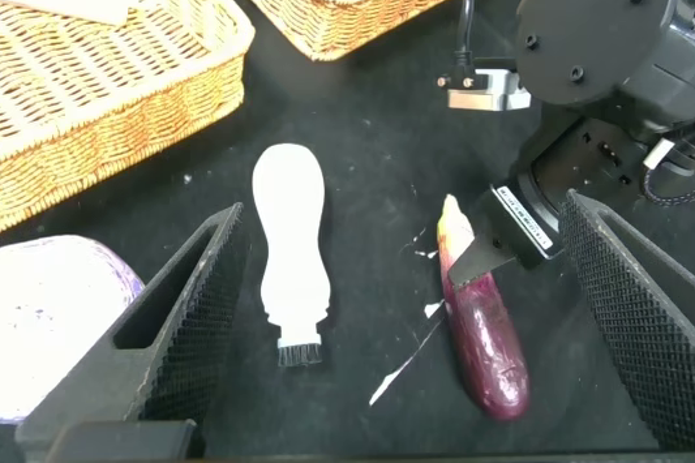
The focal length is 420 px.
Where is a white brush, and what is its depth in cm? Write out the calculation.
Position in the image: (290, 191)
Edge pixels: (286, 143), (298, 364)
Size in pixels = √((298 − 286)² + (364 − 143)²) = 221 px
Physical size ≈ 14.9 cm
Depth = focal length × physical size ÷ size in pixels = 420 × 14.9 ÷ 221 = 28.3 cm
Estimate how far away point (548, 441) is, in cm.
29.8
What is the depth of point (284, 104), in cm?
34.2
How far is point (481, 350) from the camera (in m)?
0.28
